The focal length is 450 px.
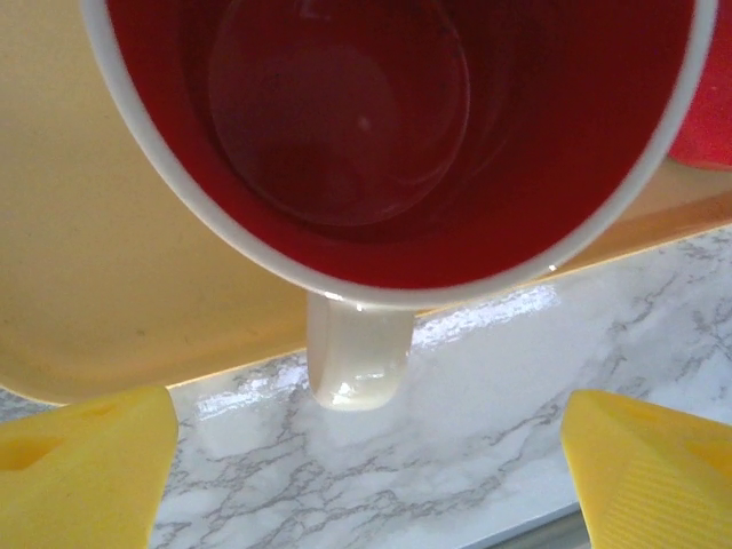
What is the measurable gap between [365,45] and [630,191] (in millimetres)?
91

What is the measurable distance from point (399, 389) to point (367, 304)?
104 millimetres

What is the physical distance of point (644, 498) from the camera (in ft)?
0.23

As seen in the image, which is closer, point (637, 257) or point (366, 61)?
point (366, 61)

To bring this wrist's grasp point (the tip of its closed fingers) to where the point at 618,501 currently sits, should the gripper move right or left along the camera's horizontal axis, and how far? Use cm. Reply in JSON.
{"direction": "right", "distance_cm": 4.2}

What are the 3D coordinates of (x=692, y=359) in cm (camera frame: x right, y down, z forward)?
(13.5, 3.6, 18.3)

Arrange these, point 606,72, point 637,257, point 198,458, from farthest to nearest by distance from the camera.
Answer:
point 637,257, point 198,458, point 606,72

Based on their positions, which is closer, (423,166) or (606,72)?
(606,72)

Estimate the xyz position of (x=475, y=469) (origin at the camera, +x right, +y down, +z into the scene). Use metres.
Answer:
(0.042, 0.075, 0.171)

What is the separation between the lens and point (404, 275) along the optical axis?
2.65 inches

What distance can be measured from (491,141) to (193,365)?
106 millimetres

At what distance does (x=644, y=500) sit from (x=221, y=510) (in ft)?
0.44

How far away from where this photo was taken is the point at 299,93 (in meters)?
0.13

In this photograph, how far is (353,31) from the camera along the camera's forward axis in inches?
4.98

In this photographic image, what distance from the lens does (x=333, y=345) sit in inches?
3.21

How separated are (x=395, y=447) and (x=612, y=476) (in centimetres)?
9.4

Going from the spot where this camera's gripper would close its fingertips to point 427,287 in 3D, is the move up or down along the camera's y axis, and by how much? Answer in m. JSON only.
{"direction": "up", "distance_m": 0.028}

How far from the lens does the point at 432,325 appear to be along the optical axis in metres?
0.15

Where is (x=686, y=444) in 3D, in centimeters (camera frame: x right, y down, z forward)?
(5.1, 2.7, 7.0)

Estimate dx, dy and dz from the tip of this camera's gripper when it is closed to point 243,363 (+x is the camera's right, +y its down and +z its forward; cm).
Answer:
(-3.7, -0.3, 3.7)

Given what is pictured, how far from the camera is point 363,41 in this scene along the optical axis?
0.418 ft

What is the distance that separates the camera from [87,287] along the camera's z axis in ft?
0.41

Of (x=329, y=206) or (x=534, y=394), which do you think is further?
(x=534, y=394)

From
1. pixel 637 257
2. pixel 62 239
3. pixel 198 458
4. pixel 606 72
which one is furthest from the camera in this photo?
pixel 637 257

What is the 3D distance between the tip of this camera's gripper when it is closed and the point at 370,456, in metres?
0.07

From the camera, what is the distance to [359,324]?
0.08 m

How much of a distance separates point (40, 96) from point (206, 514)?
0.14 m
